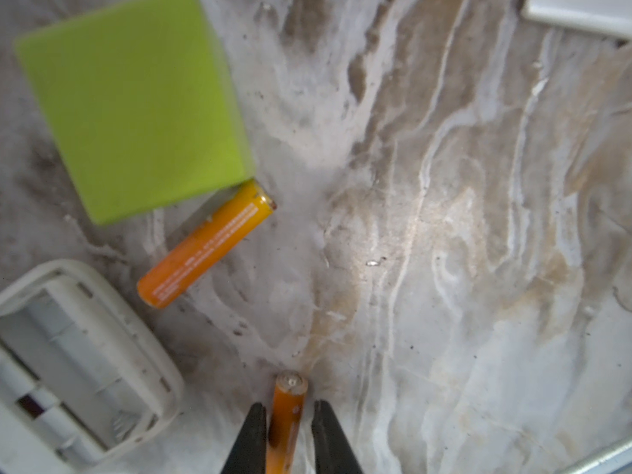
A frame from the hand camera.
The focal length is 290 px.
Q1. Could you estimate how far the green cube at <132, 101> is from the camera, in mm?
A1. ~47 mm

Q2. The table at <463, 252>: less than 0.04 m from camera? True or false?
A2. false

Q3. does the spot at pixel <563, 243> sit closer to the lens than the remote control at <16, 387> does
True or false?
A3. false

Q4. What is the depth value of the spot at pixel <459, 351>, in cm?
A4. ~10 cm

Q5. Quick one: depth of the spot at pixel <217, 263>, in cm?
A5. ~8 cm

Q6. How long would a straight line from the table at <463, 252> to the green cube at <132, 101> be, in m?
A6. ~0.09 m

